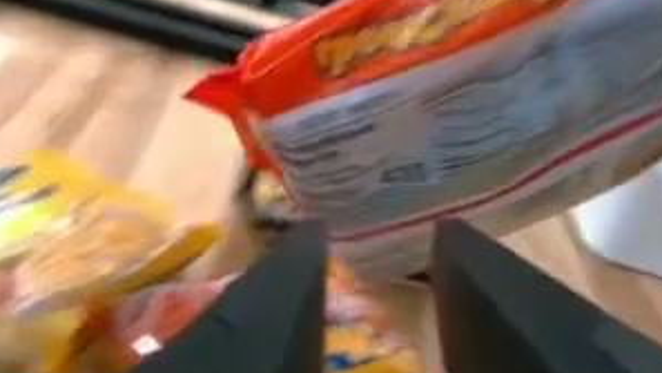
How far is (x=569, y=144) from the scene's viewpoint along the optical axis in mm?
169

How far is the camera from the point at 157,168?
1.509ft

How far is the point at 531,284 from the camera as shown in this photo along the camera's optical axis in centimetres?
8.3

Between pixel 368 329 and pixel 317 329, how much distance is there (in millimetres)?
260

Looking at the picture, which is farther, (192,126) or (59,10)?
(59,10)

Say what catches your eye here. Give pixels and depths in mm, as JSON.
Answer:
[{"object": "orange packet", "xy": [500, 77], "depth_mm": 158}]

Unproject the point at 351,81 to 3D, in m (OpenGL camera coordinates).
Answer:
(0.004, 0.023, -0.157)

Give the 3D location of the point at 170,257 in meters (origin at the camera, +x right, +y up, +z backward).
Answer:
(-0.073, -0.032, -0.331)

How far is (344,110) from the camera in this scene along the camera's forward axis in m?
0.158

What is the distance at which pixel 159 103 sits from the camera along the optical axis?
0.538 m

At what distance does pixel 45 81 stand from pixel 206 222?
0.188 m

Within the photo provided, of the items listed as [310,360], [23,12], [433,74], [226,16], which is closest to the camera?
[310,360]

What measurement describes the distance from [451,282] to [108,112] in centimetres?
45.0

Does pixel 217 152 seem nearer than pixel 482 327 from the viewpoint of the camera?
No

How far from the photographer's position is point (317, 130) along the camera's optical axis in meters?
0.160

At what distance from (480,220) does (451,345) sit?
0.084m

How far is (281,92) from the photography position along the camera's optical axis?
159 mm

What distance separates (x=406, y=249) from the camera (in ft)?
0.591
